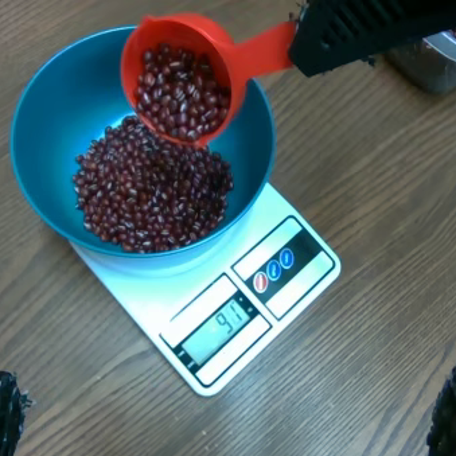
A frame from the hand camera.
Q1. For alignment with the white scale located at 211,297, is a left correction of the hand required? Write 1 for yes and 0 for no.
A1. 1

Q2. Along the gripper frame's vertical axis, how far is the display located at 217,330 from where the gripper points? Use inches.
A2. 5.1 inches down

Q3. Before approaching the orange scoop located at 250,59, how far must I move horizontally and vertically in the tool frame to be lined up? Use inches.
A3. 0.3 inches right / 2.4 inches up

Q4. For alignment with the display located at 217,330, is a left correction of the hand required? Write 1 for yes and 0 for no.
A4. 1

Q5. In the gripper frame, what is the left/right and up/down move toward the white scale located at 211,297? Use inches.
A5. 0.7 inches left / 4.3 inches down

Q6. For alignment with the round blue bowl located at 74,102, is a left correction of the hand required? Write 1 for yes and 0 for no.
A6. 1

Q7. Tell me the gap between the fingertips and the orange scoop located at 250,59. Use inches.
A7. about 6.1 inches

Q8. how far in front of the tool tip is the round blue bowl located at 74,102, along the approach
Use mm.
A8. about 259 millimetres

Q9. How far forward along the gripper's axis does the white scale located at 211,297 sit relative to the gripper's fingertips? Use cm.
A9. about 20.7 centimetres

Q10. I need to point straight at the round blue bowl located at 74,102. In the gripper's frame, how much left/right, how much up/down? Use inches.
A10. 4.7 inches left / 1.0 inches up

